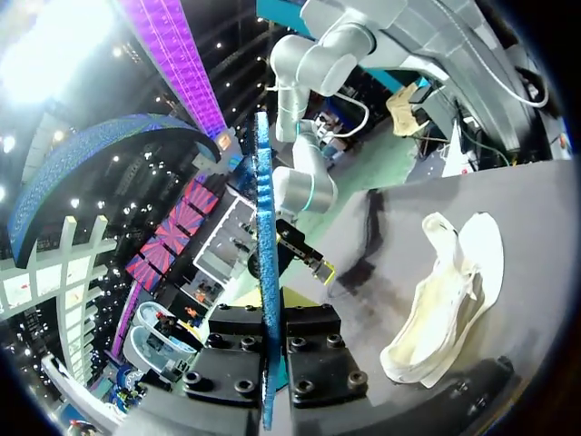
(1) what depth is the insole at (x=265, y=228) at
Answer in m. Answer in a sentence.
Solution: The insole at (x=265, y=228) has a depth from the camera of 0.081 metres.
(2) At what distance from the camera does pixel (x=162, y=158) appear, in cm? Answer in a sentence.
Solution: The camera sees pixel (x=162, y=158) at a depth of 474.5 centimetres.
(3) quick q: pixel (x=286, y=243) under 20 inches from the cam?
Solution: yep
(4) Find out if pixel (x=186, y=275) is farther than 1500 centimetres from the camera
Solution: nope
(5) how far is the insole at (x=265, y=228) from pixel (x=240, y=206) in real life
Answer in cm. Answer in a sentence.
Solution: Measured in 3D, the distance from pixel (x=240, y=206) to the insole at (x=265, y=228) is 657.6 centimetres.
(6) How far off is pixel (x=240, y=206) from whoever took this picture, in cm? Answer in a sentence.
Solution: Pixel (x=240, y=206) lies at roughly 647.3 centimetres from the camera.
